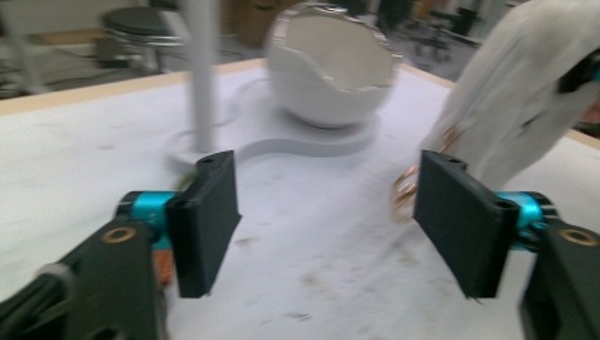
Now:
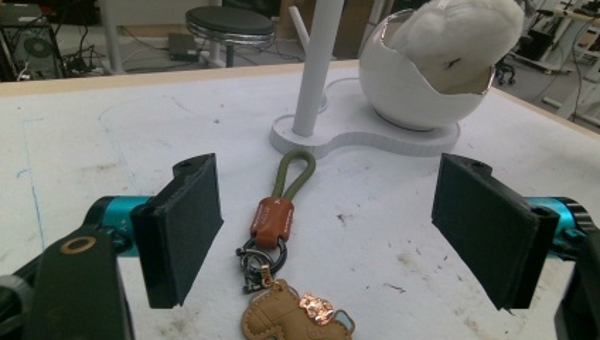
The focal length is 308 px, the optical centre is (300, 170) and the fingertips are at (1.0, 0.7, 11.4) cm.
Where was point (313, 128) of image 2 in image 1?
[215, 141]
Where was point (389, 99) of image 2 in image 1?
[297, 100]
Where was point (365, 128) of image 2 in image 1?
[277, 133]
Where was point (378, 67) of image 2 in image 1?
[281, 66]
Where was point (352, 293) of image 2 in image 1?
[249, 332]
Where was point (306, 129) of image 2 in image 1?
[206, 144]
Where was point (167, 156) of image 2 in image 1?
[37, 199]
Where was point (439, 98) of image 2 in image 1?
[343, 94]
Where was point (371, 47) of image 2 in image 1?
[273, 46]
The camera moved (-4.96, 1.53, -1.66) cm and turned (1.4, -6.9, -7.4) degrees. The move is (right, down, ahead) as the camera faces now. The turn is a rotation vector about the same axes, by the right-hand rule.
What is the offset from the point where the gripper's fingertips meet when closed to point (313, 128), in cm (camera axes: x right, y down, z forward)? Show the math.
Match in image 1: (215, 141)
Lens distortion: small
With the camera's turn undone = (215, 141) rotated by (-1.4, 6.9, 7.4) degrees = (258, 141)
Disparity in x = 258 - 313 = -55 px
Pixels from centre = 258 - 300 = -42 px
Depth = (focal length * move right - pixels from centre * move ahead) / disparity = (308 * (-4.96) - (-42) * (-1.66)) / (-55) = (-1527.68 - 69.72) / (-55) = -1597.4 / (-55) = 29.0 cm
Right of the camera = (x - centre x) * depth / focal length = (313 - 300) * 29.0 / 308 = 1.2 cm
Down from the camera = (y - centre y) * depth / focal length = (128 - 170) * 29.0 / 308 = -4.0 cm
From the fingertips = (right, down, depth) - fingertips = (1.2, -4.0, 29.0) - (1.0, 0.7, 11.4) = (0.2, -4.7, 17.6) cm
Between the fingers? no
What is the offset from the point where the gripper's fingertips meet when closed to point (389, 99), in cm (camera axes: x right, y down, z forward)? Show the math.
Match in image 1: (297, 100)
Lens distortion: small
With the camera's turn undone = (297, 100) rotated by (-1.4, 6.9, 7.4) degrees = (343, 110)
Disparity in x = 343 - 389 = -46 px
Pixels from centre = 343 - 300 = 43 px
Depth = (focal length * move right - pixels from centre * move ahead) / disparity = (308 * (-4.96) - 43 * (-1.66)) / (-46) = (-1527.68 - (-71.38)) / (-46) = -1456.3 / (-46) = 31.7 cm
Right of the camera = (x - centre x) * depth / focal length = (389 - 300) * 31.7 / 308 = 9.2 cm
Down from the camera = (y - centre y) * depth / focal length = (99 - 170) * 31.7 / 308 = -7.3 cm
From the fingertips = (right, down, depth) - fingertips = (9.2, -7.3, 31.7) - (1.0, 0.7, 11.4) = (8.2, -8.0, 20.3) cm
Between the fingers? no
